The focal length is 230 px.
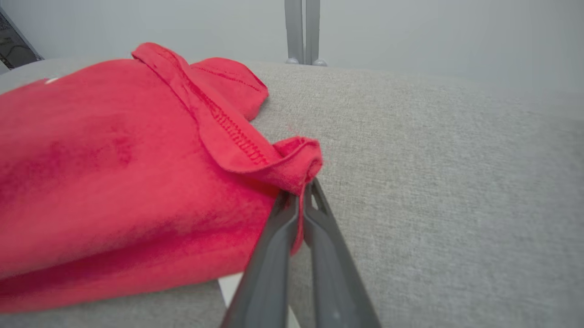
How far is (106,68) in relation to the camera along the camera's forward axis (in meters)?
0.15

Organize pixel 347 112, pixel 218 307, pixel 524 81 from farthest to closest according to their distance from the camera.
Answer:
pixel 524 81, pixel 347 112, pixel 218 307

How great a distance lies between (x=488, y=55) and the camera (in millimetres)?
450

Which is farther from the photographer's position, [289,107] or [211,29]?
[211,29]

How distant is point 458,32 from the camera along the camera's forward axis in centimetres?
43.7

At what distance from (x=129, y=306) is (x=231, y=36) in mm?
608

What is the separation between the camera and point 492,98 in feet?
0.68

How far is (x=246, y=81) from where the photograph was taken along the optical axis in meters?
0.19

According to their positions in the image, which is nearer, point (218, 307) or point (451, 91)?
point (218, 307)

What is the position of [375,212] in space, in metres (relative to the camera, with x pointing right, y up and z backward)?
(0.048, -0.028, -0.126)

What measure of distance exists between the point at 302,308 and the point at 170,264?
0.198ft

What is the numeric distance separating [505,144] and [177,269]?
0.23m

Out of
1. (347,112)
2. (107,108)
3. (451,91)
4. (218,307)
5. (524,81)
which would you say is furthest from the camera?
(524,81)

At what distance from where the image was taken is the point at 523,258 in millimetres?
107

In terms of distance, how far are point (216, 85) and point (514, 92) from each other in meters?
0.28

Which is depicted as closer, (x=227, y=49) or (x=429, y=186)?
(x=429, y=186)

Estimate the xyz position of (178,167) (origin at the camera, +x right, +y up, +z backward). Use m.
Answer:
(-0.058, -0.002, -0.115)

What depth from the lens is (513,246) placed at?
0.364 ft

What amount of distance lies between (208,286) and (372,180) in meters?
0.11

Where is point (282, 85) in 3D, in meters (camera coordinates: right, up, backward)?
(-0.008, 0.078, -0.227)

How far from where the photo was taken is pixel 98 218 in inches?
3.58

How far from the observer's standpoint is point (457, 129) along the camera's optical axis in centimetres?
17.4

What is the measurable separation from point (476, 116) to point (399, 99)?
0.06 metres
